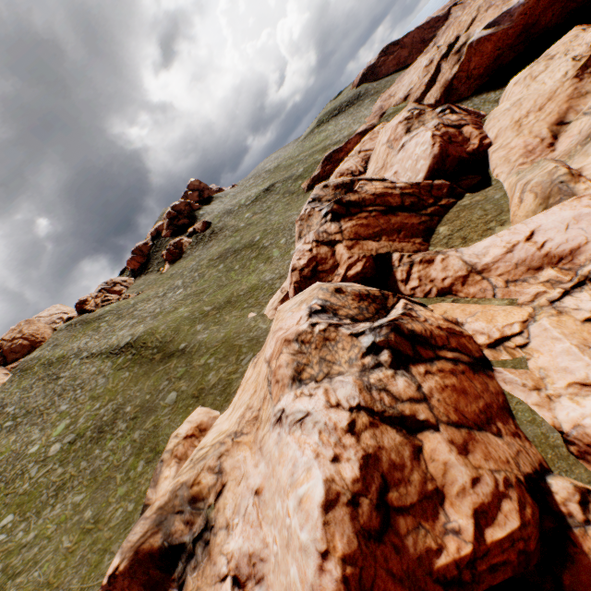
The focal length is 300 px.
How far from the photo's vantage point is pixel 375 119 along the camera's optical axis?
180ft

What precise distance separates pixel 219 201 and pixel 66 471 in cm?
6126

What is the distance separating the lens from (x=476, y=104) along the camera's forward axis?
37.1m

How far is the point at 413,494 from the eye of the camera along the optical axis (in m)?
9.08

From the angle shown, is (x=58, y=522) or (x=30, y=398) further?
(x=30, y=398)

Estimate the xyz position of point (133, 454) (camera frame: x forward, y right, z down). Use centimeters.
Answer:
(2342, -1285, 1263)

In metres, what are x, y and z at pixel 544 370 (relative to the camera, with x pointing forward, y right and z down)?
(12.62, 10.63, 3.21)

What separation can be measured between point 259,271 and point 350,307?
903 inches

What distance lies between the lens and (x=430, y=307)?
61.7ft

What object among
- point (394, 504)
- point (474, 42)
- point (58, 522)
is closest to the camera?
point (394, 504)

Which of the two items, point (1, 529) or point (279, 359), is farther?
point (1, 529)

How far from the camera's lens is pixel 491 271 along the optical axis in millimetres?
17250

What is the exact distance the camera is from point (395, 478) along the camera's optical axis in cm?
922

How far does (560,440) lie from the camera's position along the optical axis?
36.0 ft

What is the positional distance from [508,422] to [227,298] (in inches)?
1151

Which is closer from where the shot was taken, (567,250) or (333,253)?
(567,250)

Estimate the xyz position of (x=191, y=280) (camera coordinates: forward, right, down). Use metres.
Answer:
(48.66, -17.11, -2.51)

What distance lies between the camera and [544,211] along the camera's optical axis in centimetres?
1661

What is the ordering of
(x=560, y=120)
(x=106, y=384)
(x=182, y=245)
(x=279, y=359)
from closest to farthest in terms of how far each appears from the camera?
(x=279, y=359), (x=560, y=120), (x=106, y=384), (x=182, y=245)

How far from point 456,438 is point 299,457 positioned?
532cm

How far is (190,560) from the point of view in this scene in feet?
42.6

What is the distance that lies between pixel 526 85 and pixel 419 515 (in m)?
37.6

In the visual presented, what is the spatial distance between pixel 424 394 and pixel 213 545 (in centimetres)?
1089
